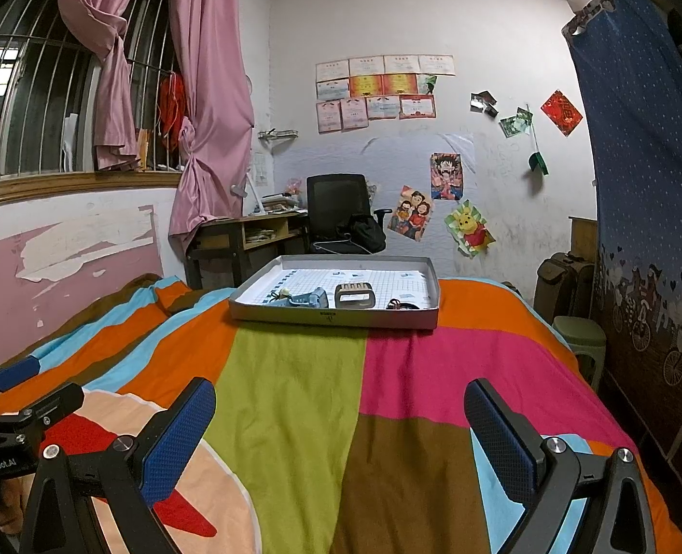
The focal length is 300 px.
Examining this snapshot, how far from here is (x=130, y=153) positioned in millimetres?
928

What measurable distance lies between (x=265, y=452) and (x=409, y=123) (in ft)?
7.667

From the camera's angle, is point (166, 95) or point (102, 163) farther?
point (166, 95)

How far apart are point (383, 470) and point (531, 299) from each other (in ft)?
7.889

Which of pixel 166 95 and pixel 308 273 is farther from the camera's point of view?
pixel 166 95

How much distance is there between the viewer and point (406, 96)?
200.4 cm

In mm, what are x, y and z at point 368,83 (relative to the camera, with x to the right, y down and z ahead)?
(229, -1580, 2040)

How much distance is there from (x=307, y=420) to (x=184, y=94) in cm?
174.7

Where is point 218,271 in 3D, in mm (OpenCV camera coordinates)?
(-624, -34, 1431)

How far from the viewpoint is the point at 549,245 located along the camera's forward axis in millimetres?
1970

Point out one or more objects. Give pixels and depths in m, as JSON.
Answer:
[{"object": "bedspread", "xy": [287, 380], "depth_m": 0.400}, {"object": "shallow tray", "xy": [335, 318], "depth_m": 0.439}, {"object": "striped bed cover", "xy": [297, 404], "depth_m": 0.367}]

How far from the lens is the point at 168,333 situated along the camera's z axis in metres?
0.525

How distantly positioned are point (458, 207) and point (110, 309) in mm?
2262

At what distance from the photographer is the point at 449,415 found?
11.73 inches

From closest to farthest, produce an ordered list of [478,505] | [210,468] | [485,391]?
1. [485,391]
2. [478,505]
3. [210,468]

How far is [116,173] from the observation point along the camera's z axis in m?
0.929

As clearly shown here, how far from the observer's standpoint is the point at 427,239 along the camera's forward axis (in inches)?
88.21

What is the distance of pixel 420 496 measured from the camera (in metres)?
0.214
